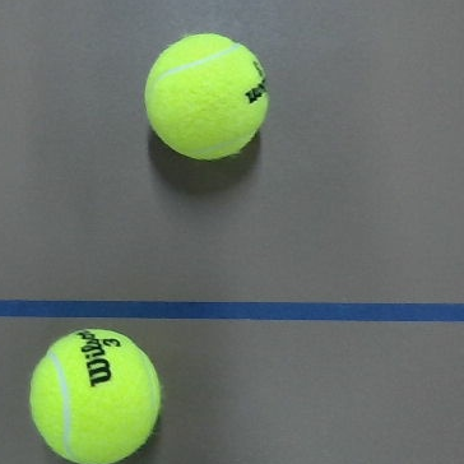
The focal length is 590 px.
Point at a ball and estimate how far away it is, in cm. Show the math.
Location: (94, 393)
Edge pixels: (29, 397), (159, 397)
Apparent size = 159 − 29 = 130 px
Physical size ≈ 6.7 cm
Distance = focal length × physical size / apparent size = 590 × 6.7 / 130 = 30.4 cm
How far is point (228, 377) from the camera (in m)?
0.345
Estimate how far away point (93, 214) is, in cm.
36.4
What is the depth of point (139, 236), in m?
0.360
